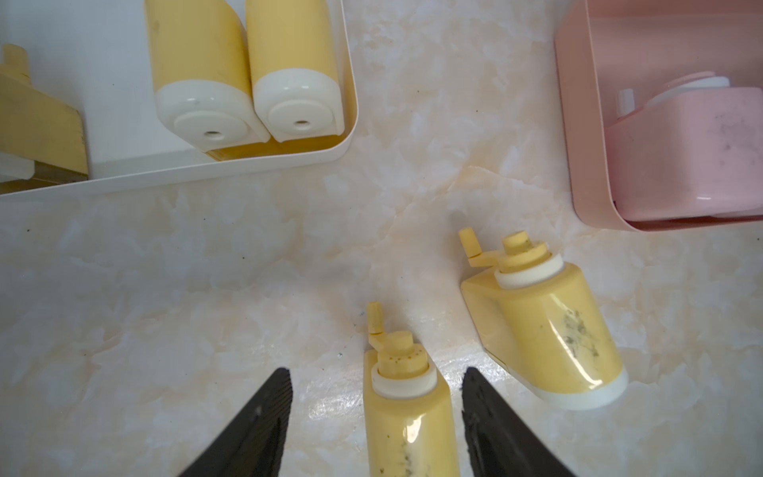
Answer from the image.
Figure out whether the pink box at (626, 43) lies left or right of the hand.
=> right
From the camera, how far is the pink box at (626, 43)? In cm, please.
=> roughly 22.9 cm
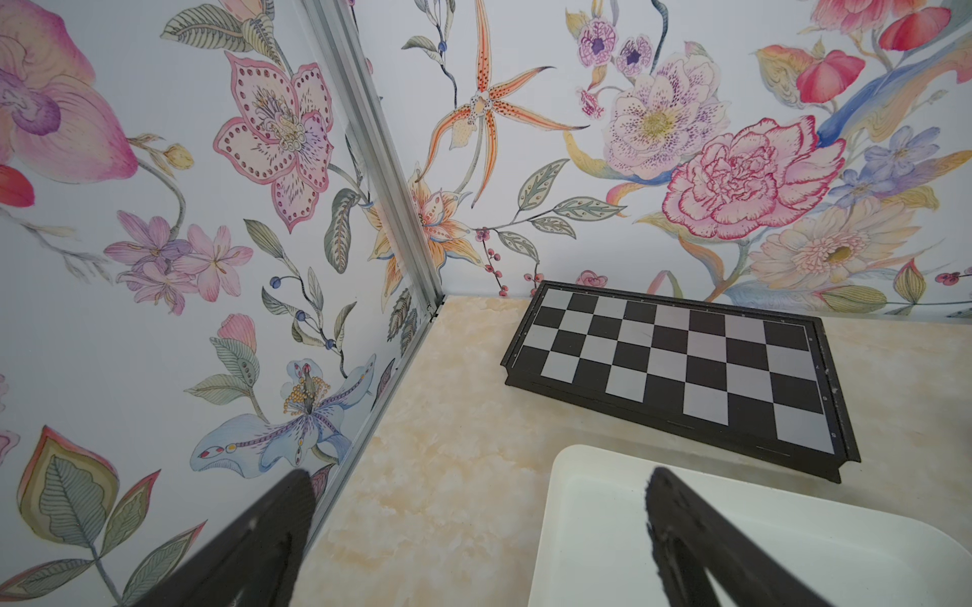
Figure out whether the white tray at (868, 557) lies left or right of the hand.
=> right
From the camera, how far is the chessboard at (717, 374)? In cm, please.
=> roughly 34.5 cm
